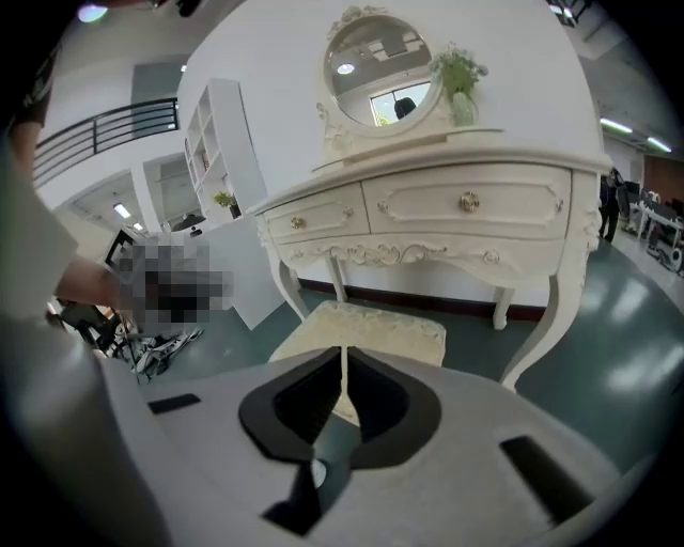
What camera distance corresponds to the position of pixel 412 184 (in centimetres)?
25.9

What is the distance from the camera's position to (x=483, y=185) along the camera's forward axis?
18.5 centimetres

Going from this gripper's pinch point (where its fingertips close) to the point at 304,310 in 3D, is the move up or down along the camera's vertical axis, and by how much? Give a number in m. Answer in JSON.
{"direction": "down", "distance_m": 0.152}

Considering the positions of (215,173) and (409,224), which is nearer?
(409,224)

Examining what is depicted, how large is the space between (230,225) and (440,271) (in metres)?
1.260

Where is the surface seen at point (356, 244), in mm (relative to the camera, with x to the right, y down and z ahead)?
(30, -62, 389)

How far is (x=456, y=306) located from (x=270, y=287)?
125.0 centimetres

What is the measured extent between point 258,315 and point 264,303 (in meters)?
0.102

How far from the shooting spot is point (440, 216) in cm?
25.6

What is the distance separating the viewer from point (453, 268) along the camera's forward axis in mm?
674

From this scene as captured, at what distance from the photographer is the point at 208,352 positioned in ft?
3.113

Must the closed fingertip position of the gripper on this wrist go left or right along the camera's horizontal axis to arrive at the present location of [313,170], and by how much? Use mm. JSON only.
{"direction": "left", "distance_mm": 124}

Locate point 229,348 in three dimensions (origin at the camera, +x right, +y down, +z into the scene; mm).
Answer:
(-829, 576, 953)

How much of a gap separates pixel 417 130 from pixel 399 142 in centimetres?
12.2

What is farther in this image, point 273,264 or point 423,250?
point 273,264

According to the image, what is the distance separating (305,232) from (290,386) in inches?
16.88

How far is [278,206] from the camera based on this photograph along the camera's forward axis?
442 millimetres

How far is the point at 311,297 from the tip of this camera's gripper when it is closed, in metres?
1.239

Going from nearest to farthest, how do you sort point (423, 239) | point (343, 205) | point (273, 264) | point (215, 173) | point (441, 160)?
point (441, 160) < point (423, 239) < point (343, 205) < point (273, 264) < point (215, 173)

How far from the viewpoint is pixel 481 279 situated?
0.831ft

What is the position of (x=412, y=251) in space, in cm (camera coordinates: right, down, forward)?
(14.2, -3.7, 32.1)

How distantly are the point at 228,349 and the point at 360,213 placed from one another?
4.164ft

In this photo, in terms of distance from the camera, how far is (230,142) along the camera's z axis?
78.5cm

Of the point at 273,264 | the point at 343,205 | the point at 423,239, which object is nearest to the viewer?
the point at 423,239

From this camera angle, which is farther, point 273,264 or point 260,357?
point 260,357

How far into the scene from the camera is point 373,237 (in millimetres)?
360

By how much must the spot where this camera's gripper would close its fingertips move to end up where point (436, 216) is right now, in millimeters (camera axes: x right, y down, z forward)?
(174, -149, 155)
